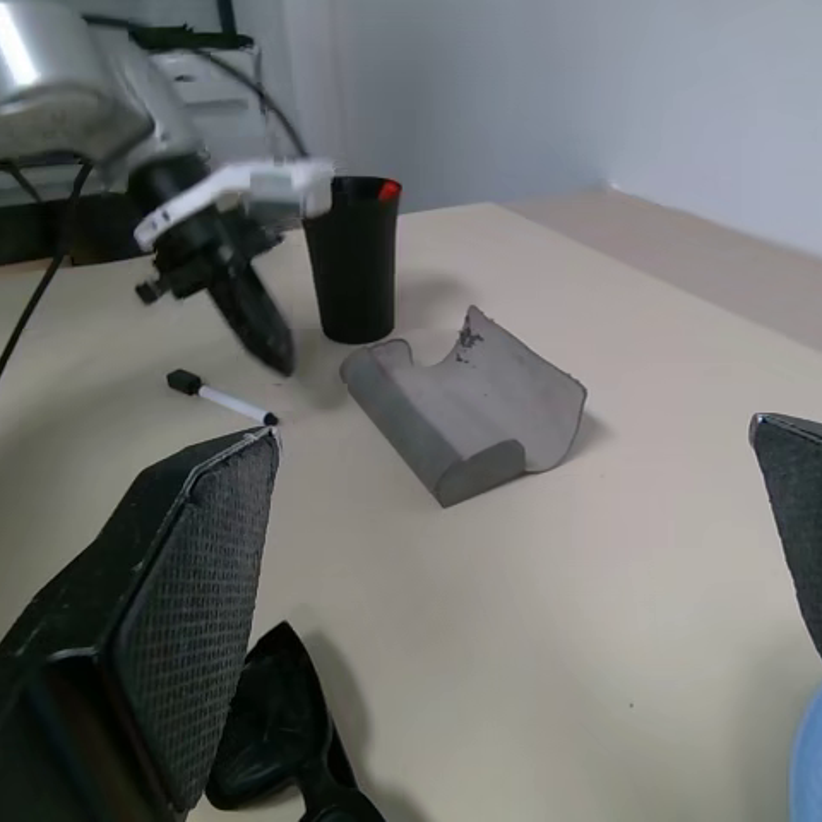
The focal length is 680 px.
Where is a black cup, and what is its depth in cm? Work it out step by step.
Pixel: (341, 281)
Endpoints: (310, 258), (394, 262)
Apparent span = √((394 − 310)² + (262 − 258)²) = 84 px
True span ≈ 6.4 cm
Depth = focal length × true span ÷ apparent span = 680 × 6.4 ÷ 84 = 51.8 cm
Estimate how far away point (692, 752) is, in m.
0.242
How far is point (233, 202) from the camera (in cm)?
37.4
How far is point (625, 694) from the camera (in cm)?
26.5
